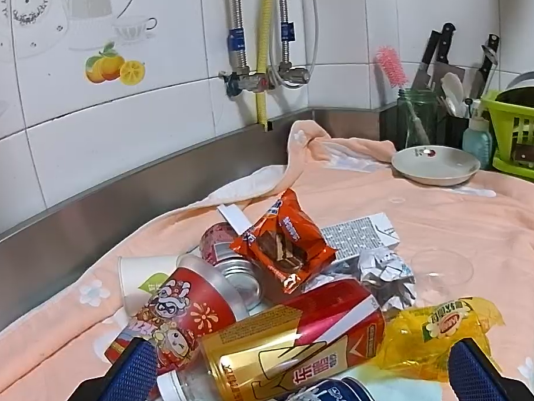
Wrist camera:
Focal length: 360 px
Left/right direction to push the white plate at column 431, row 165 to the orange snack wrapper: left.
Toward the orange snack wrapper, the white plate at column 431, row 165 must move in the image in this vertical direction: down.
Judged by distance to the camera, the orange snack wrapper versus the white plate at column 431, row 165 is closer.
